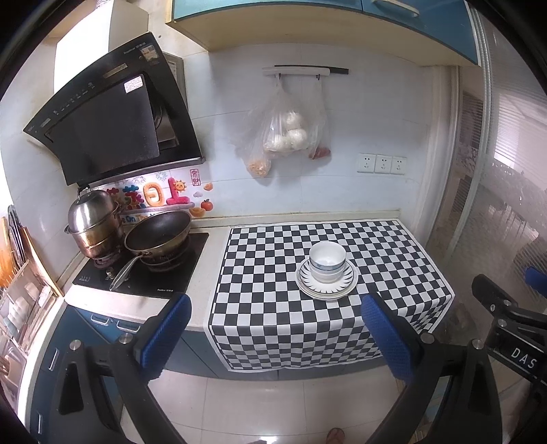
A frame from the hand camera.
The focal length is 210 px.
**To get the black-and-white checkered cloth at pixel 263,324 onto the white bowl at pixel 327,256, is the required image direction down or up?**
up

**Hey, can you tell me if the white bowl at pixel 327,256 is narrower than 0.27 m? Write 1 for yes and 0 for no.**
1

